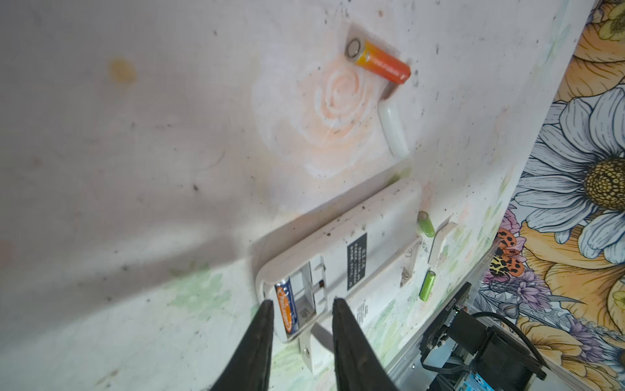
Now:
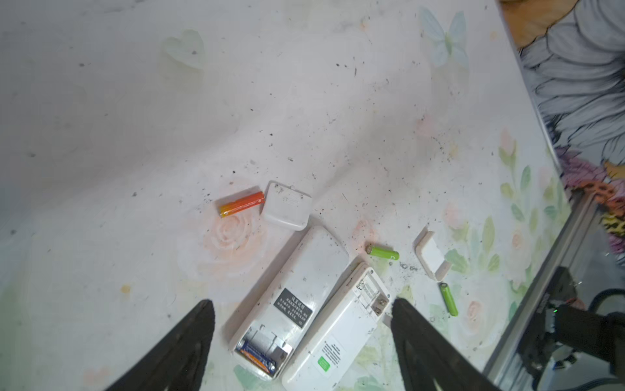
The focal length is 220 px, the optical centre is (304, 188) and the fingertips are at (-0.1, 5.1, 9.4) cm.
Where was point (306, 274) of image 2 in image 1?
[387, 228]
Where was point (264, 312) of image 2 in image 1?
[335, 250]
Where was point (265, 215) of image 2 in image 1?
[388, 107]
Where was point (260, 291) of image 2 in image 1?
[329, 215]
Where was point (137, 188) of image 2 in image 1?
out of view
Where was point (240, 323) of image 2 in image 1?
[288, 245]
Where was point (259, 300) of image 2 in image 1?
[328, 228]
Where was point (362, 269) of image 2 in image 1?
[416, 239]
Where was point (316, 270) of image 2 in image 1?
[394, 230]
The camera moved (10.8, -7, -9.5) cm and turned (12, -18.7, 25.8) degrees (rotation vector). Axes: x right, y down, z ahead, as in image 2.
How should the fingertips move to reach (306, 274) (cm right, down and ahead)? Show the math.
Same point in image 1: (387, 228)
Lens distortion: small
Without the rotation = (387, 228) rotated by (-12, 18.7, -25.8) degrees = (514, 220)
Disparity in x = 514 - 306 = 208 px
Pixels from centre = 514 - 304 = 210 px
Depth = (focal length * move right - pixels from centre * move ahead) / disparity = (220 * 10.8 - 210 * (-9.5)) / 208 = (2376 - (-1995)) / 208 = 4371 / 208 = 21.0 cm
Right of the camera ≈ 0.2 cm
Down from the camera ≈ 7.7 cm
Offset = (right, down, depth) - fingertips = (0.2, 7.7, 21.0) - (-0.1, 5.1, 9.4) = (0.3, 2.6, 11.6) cm
Is that point where the fingertips would close? no
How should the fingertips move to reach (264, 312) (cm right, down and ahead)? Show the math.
Same point in image 1: (335, 250)
Lens distortion: small
Without the rotation = (335, 250) rotated by (-12, 18.7, -25.8) degrees = (462, 272)
Disparity in x = 462 - 264 = 198 px
Pixels from centre = 462 - 304 = 158 px
Depth = (focal length * move right - pixels from centre * move ahead) / disparity = (220 * 10.8 - 158 * (-9.5)) / 198 = (2376 - (-1501)) / 198 = 3877 / 198 = 19.6 cm
Right of the camera ≈ -3.6 cm
Down from the camera ≈ 10.4 cm
Offset = (right, down, depth) - fingertips = (-3.6, 10.4, 19.6) - (-0.1, 5.1, 9.4) = (-3.5, 5.3, 10.2) cm
Is that point where the fingertips would close? no
